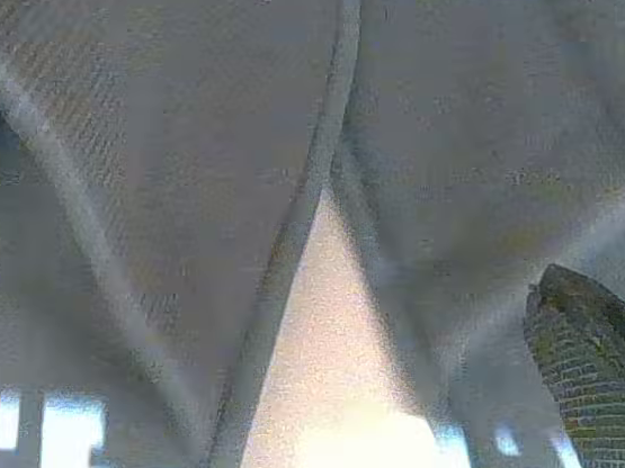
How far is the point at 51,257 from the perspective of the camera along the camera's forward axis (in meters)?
0.183

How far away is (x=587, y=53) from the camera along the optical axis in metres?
0.232

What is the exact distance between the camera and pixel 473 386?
19.5 centimetres

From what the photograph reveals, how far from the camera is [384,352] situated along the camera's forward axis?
0.200m

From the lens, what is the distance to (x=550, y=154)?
21.7cm

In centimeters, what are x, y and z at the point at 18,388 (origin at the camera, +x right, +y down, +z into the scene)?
(-7.3, 3.8, 17.1)

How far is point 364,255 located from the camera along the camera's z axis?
0.681 ft

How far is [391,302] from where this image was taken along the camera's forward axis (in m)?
0.204

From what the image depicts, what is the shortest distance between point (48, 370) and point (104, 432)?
21 millimetres

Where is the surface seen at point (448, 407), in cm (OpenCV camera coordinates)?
(3.5, 4.6, 19.5)

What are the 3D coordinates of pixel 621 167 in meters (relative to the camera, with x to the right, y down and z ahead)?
(0.081, -0.017, 0.212)

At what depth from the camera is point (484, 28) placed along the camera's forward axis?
9.26 inches

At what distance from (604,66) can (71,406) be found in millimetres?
177

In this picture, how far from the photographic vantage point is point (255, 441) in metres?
0.185

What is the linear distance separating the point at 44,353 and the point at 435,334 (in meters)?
0.102
